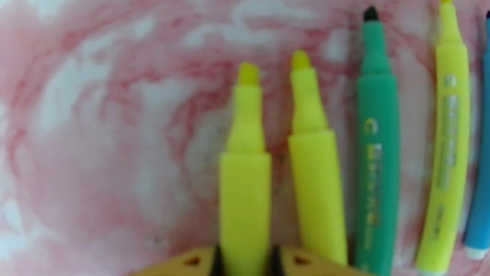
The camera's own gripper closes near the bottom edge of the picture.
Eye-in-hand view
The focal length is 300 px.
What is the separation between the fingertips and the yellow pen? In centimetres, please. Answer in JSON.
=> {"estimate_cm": 3.1}
